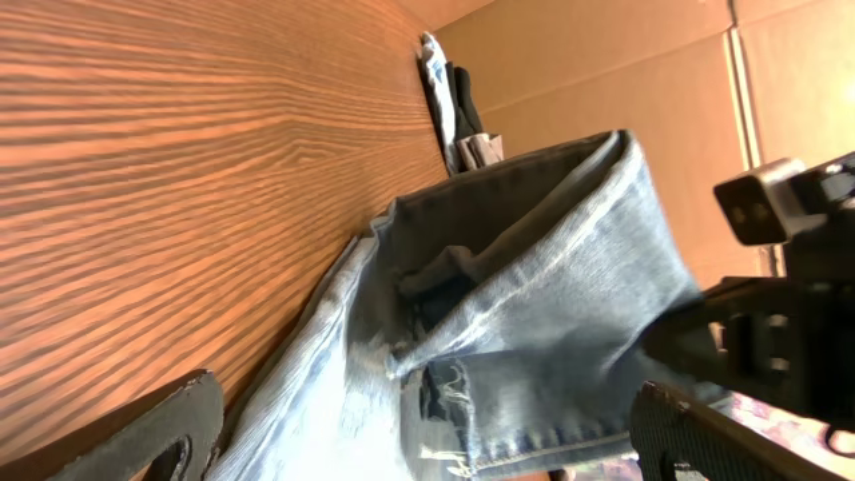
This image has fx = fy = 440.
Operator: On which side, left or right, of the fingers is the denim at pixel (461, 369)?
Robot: right
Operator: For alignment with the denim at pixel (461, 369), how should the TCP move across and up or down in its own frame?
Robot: 0.7 inches right; 3.9 inches down
